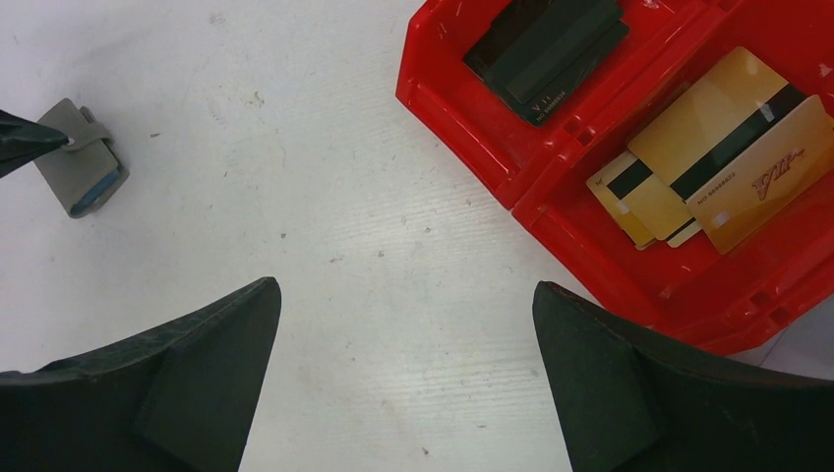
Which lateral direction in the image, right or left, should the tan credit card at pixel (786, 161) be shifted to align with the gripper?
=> left
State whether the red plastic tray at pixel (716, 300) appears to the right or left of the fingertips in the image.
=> right
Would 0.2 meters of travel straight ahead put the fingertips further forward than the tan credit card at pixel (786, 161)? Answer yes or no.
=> Yes.
